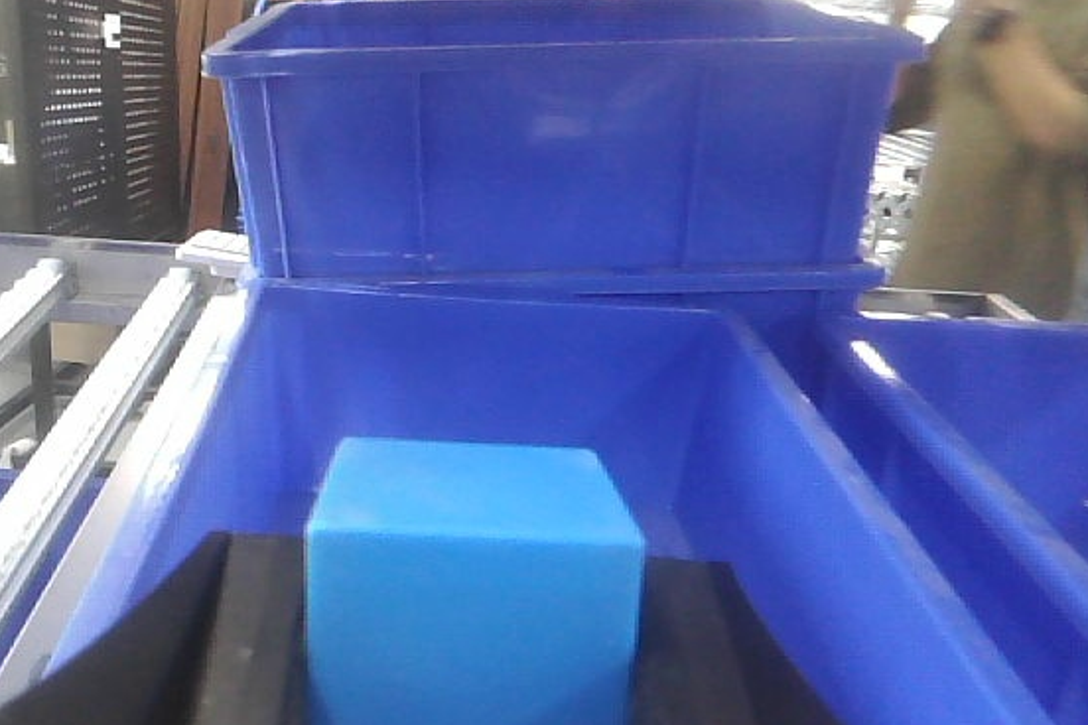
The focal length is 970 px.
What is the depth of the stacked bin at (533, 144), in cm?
65.5
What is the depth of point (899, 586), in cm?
42.5
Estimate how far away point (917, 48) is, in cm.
62.6
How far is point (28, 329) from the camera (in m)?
1.028
